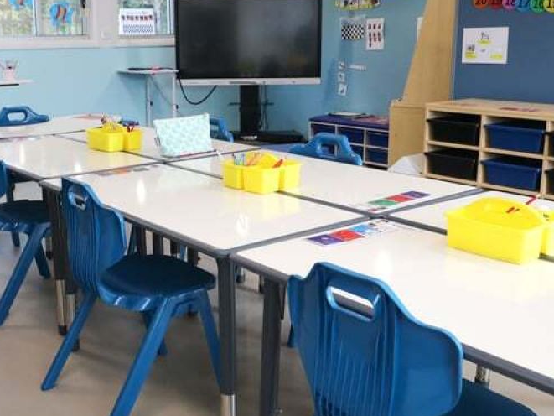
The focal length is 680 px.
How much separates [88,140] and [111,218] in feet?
4.67

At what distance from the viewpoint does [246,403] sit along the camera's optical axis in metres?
2.45

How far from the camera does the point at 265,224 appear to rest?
207 cm

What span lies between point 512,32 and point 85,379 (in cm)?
347

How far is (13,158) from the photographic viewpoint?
10.3ft

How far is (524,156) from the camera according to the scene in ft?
14.1

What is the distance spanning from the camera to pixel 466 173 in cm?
454

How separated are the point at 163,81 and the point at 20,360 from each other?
5146 mm

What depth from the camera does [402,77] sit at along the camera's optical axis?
20.9 ft

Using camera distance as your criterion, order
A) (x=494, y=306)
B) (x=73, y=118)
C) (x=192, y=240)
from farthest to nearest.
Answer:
(x=73, y=118) > (x=192, y=240) > (x=494, y=306)

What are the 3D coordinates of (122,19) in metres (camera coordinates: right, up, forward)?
(-1.70, 2.06, 7.17)

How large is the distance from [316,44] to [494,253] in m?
5.05

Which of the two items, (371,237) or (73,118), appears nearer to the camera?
(371,237)

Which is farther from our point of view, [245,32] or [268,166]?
[245,32]

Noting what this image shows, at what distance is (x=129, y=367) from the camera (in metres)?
2.71

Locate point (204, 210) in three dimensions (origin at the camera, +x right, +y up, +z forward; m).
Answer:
(-0.24, -0.01, 2.21)

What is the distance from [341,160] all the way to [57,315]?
5.02 feet

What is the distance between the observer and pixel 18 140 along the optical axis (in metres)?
3.68

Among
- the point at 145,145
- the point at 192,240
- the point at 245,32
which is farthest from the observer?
the point at 245,32

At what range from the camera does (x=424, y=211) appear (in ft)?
7.33

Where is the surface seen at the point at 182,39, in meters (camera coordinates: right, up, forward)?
(-0.97, 1.70, 6.68)

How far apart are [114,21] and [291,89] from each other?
6.79 feet

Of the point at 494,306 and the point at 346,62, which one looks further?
the point at 346,62
